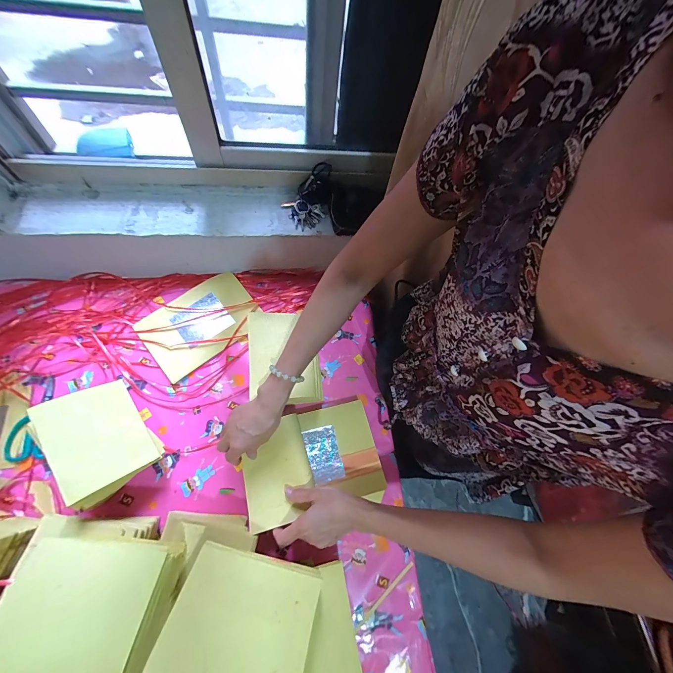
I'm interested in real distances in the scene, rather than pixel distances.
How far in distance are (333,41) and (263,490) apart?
0.70 metres

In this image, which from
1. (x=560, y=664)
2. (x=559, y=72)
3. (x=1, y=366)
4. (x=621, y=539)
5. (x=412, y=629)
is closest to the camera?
(x=559, y=72)

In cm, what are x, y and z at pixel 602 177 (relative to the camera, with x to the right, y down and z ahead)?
(14.7, -8.8, 16.1)

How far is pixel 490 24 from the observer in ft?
0.96

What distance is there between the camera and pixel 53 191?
594 millimetres

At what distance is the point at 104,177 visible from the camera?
575 millimetres

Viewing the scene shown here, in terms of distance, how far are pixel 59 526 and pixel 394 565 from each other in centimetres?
51.8

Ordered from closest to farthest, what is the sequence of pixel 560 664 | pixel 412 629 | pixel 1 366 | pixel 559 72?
pixel 559 72 → pixel 412 629 → pixel 1 366 → pixel 560 664

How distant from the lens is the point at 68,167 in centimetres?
55.7

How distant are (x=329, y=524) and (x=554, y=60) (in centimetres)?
51.5

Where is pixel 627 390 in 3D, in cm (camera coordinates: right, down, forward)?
(17.9, 3.3, 17.9)

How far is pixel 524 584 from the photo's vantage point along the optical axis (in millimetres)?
285

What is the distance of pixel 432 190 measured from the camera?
268mm

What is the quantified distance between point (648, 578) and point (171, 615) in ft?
1.48

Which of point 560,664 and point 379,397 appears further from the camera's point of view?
point 560,664

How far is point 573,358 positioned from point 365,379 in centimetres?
44.2

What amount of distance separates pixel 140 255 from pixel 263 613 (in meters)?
0.67

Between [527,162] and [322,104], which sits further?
[322,104]

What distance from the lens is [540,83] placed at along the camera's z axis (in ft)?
0.61

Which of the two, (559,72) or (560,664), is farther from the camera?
(560,664)

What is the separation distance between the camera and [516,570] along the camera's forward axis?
0.961 ft

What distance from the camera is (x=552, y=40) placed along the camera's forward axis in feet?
0.58

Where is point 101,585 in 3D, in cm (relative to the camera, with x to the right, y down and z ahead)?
(-27.7, 29.3, 34.2)
